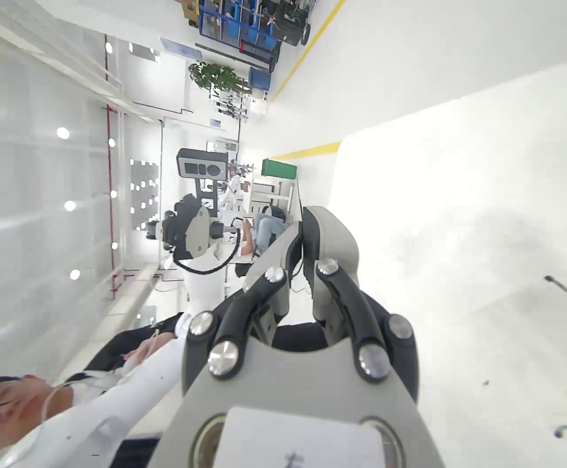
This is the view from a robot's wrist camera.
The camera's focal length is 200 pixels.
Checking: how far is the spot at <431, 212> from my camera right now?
From the lens, the spot at <431, 212> is about 33.1 cm away.
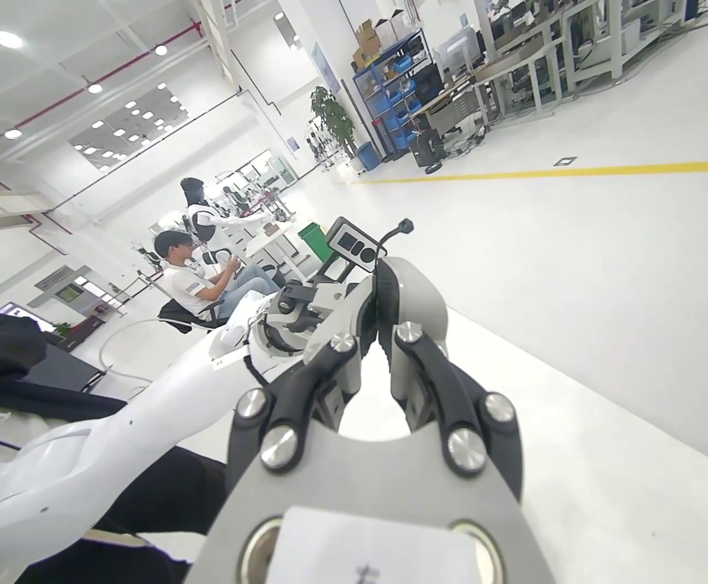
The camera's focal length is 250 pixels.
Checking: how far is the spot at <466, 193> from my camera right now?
From the lens, the spot at <466, 193> is about 254.9 cm away.
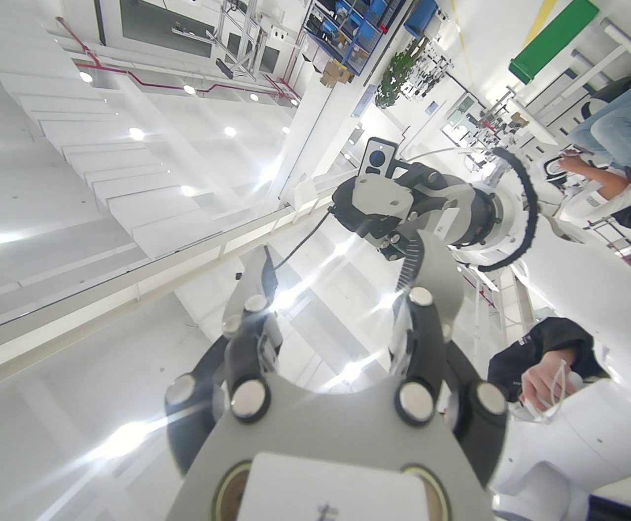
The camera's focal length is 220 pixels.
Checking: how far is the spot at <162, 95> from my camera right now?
From the lens, the spot at <162, 95> is about 427.4 cm away.
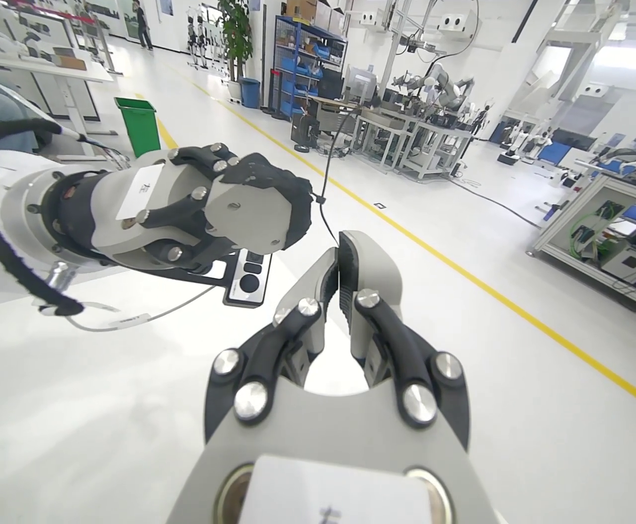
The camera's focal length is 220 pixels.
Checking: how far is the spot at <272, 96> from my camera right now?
From the lens, the spot at <272, 96> is about 468.2 cm away.
